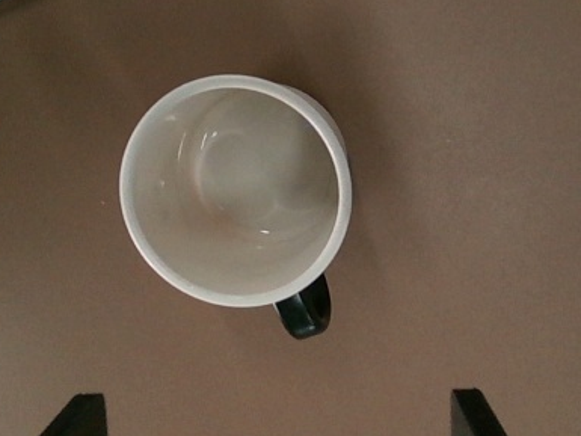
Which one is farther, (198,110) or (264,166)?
(264,166)

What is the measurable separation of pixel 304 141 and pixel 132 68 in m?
0.101

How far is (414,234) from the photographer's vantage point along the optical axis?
315 millimetres

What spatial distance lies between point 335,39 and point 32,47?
0.545 feet

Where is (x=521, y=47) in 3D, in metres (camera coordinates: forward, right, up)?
(0.286, 0.117, 0.087)

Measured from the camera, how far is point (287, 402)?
1.136 ft

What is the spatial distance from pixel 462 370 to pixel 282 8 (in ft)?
0.725

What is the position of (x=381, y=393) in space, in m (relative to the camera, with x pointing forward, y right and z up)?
(0.337, 0.052, -0.100)

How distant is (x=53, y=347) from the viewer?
0.359 meters

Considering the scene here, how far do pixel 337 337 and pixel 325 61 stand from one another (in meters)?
0.153

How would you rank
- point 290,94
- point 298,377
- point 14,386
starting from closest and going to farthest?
point 290,94
point 298,377
point 14,386

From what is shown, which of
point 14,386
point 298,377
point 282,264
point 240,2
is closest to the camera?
point 282,264

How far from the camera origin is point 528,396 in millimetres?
326

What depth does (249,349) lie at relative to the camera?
1.123 ft

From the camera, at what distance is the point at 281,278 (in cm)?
25.1

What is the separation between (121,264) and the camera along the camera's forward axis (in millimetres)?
342

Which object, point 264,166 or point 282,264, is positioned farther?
point 264,166

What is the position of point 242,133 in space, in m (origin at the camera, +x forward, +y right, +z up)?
(0.315, -0.026, 0.046)

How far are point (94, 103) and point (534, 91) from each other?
0.235 metres

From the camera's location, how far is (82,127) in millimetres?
327

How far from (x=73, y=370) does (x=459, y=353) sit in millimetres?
227

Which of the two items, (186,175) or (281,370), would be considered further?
(281,370)

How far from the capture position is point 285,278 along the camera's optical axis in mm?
247
